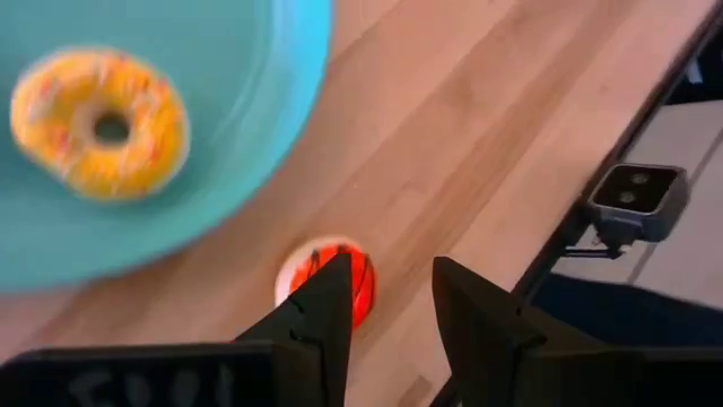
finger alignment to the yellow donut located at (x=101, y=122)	Left: 9.9 cm, then up: 4.0 cm.
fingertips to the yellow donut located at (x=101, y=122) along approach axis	2.8 cm.
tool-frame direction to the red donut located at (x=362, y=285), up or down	Down.
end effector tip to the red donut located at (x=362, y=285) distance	6.4 cm.
